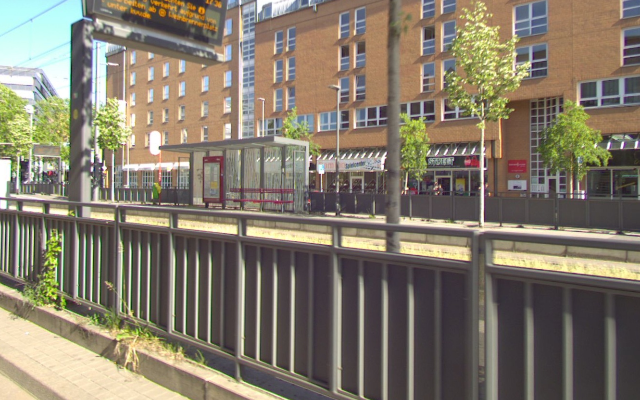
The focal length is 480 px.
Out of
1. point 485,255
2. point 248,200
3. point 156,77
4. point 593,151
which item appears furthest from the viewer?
point 156,77

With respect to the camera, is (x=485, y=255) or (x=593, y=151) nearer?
(x=485, y=255)

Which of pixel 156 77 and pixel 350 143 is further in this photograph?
pixel 156 77

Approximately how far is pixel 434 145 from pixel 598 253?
1099 inches

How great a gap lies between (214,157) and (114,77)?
2079 inches

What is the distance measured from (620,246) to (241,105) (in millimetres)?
43351

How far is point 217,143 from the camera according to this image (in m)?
18.6

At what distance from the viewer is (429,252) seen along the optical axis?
414 inches

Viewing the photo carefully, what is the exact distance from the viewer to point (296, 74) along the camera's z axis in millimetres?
44097

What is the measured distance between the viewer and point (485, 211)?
13.2 meters

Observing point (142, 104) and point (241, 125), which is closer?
point (241, 125)

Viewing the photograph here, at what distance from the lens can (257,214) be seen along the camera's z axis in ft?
58.3

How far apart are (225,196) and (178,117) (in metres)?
38.1

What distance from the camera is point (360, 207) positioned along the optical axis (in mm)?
16926

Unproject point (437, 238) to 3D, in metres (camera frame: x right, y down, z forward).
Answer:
(2.76, 0.86, 11.64)

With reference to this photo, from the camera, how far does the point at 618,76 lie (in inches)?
1142

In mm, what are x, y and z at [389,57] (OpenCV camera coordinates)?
(438, -878, 3023)

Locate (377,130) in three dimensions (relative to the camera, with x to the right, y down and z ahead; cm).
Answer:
(458, -552, 3902)

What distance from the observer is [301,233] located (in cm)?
1413

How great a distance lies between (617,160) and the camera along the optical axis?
93.8ft

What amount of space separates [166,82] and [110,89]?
13796 millimetres

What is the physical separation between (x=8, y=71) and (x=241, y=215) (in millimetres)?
17314

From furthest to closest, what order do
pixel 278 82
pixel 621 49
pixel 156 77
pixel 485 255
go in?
pixel 156 77 > pixel 278 82 > pixel 621 49 > pixel 485 255
